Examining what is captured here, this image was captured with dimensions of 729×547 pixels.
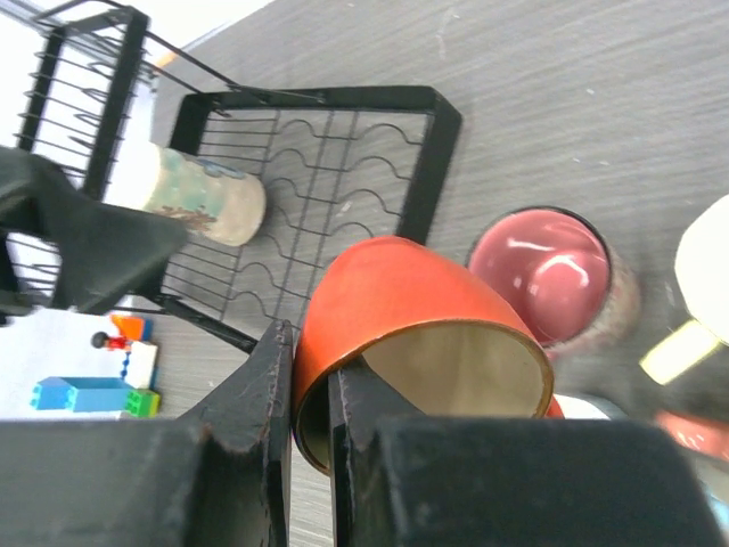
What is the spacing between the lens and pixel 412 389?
0.141 meters

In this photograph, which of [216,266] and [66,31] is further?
[216,266]

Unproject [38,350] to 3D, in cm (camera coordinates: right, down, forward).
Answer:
(-51.2, 12.1, 72.5)

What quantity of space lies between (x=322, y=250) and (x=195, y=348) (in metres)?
0.262

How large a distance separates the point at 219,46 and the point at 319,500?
65.9 centimetres

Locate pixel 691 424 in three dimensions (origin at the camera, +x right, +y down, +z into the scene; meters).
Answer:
(0.175, 0.081, 0.277)

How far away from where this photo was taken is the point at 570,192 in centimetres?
41.4

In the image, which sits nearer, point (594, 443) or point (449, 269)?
point (594, 443)

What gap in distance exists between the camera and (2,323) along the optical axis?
22.0 cm

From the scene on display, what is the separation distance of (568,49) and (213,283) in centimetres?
46.3

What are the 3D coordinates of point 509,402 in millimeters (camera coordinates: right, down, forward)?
(39, 35, 136)

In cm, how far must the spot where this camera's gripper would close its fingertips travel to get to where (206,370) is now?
53.8

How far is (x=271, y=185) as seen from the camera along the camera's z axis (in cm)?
59.2

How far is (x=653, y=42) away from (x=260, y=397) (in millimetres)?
440

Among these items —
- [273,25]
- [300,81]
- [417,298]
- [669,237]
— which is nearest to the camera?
[417,298]

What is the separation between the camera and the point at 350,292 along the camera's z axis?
0.118 meters

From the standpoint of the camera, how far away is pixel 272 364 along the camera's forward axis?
107mm

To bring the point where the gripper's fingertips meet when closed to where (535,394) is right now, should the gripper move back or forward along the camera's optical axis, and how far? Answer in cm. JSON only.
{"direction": "back", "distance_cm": 2.0}

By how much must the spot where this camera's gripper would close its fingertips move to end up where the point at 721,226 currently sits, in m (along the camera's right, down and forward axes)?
(0.195, -0.044, 0.113)

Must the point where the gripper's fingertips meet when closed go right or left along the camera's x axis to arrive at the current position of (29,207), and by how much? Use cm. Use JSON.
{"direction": "left", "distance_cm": 16.4}

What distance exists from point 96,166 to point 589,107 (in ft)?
1.339

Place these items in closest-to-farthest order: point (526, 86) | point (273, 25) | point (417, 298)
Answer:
point (417, 298), point (526, 86), point (273, 25)

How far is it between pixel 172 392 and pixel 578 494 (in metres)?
0.719

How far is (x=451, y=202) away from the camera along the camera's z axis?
474 mm

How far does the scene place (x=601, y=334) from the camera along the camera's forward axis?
30.9 centimetres

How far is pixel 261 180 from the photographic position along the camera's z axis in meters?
0.605

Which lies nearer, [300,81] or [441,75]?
[441,75]
